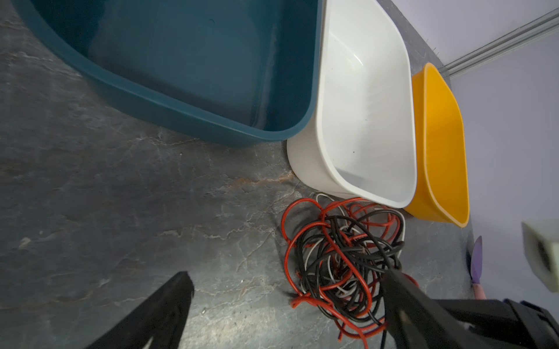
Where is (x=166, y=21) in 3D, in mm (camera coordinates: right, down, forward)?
(-98, -118, 165)

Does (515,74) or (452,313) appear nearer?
(452,313)

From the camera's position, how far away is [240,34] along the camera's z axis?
0.204m

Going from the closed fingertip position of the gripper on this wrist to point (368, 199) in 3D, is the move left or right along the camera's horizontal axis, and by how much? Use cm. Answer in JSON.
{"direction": "right", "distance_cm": 7.8}

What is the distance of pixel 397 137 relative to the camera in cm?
26.4

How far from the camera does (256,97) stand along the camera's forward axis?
203 mm

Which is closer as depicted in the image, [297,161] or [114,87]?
[114,87]

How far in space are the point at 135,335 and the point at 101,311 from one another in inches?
3.67

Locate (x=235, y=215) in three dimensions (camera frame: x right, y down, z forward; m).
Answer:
(-0.043, 0.036, 0.175)

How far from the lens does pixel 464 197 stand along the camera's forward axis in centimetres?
33.5

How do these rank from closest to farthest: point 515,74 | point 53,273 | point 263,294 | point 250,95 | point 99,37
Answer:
point 53,273, point 99,37, point 263,294, point 250,95, point 515,74

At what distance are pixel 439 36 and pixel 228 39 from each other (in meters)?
0.691

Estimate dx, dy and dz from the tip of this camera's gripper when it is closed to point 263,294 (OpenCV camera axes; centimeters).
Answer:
(-1.8, 5.3, 8.4)

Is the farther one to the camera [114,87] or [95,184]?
[95,184]

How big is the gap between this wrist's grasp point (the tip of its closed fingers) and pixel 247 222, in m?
0.093

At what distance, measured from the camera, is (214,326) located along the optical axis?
153 mm

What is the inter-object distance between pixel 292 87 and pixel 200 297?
0.180 m

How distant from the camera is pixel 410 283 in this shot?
3.27 inches

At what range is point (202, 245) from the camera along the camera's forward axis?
15.7 cm

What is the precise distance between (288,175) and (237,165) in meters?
0.058

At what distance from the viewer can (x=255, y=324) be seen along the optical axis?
0.171 meters

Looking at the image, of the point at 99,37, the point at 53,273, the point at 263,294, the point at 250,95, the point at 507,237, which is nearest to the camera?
the point at 53,273

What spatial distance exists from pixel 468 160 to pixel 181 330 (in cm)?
81.1

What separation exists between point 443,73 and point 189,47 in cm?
73.6

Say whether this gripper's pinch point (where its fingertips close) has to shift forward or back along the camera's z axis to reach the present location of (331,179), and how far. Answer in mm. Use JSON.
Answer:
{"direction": "forward", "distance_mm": 73}

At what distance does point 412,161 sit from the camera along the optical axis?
0.790 ft

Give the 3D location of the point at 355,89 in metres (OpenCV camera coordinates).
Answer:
(0.113, -0.119, 0.305)
